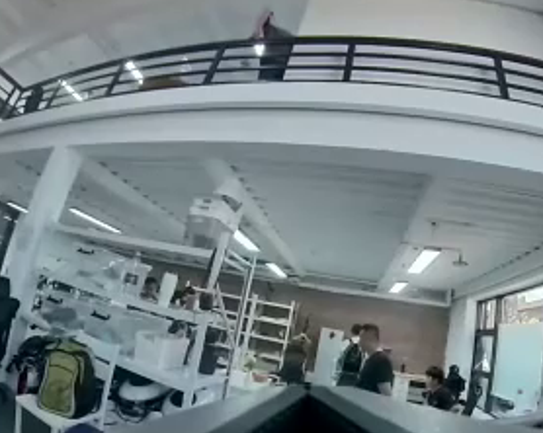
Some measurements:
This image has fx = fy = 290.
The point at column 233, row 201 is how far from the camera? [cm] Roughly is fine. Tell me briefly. The camera is separated from the point at column 233, row 201 by 212 cm.
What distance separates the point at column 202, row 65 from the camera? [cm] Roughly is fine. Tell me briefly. The point at column 202, row 65 appears at a camera distance of 286 cm.
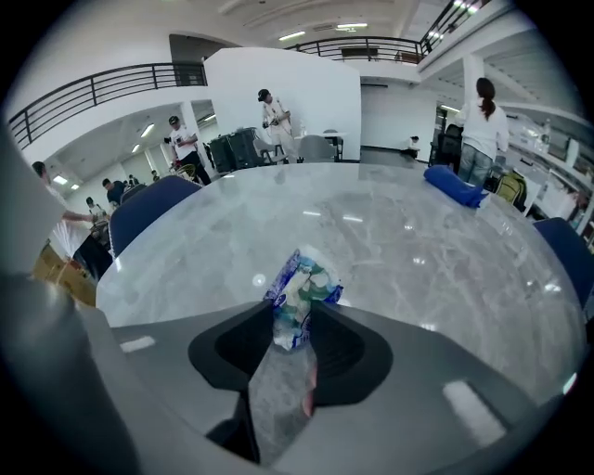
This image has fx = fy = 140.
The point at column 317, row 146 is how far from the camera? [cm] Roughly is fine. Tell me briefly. The camera is separated from the point at column 317, row 146 by 139 cm.
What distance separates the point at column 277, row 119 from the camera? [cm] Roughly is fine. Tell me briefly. The point at column 277, row 119 appears at a camera distance of 199 cm.
